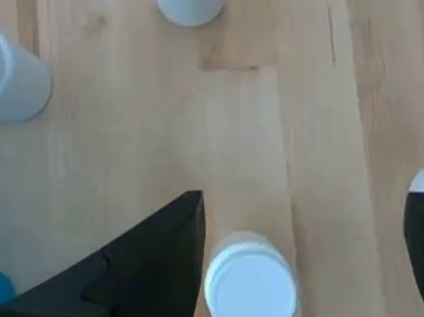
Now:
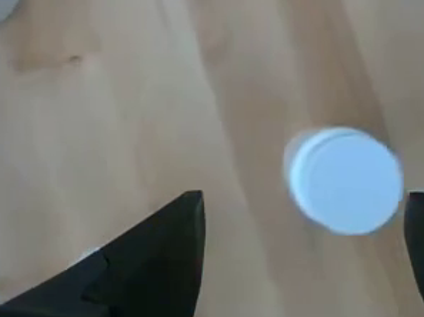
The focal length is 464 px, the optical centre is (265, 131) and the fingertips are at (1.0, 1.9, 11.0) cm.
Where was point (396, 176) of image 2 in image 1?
out of view
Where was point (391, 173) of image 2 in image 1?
out of view
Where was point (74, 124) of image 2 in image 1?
[242, 122]
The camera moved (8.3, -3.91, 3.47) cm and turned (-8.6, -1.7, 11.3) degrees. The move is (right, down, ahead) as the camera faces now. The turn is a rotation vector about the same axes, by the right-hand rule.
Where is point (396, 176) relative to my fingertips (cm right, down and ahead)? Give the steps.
In image 1: out of view, so can't triangulate
Depth ≈ 16.3 cm
Right of the camera = (x - centre x) × depth / focal length = (396 - 265) × 16.3 / 464 = 4.6 cm
Down from the camera = (y - centre y) × depth / focal length = (176 - 131) × 16.3 / 464 = 1.6 cm
Offset = (right, down, depth) - fingertips = (4.6, 1.6, 16.3) - (1.0, 1.9, 11.0) = (3.6, -0.3, 5.3) cm
Would the fingertips close on that exact spot? no
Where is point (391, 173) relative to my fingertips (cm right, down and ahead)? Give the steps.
In image 1: out of view, so can't triangulate
Depth ≈ 16.3 cm
Right of the camera = (x - centre x) × depth / focal length = (391 - 265) × 16.3 / 464 = 4.4 cm
Down from the camera = (y - centre y) × depth / focal length = (173 - 131) × 16.3 / 464 = 1.5 cm
Offset = (right, down, depth) - fingertips = (4.4, 1.5, 16.3) - (1.0, 1.9, 11.0) = (3.4, -0.4, 5.3) cm
Would the fingertips close on that exact spot? no
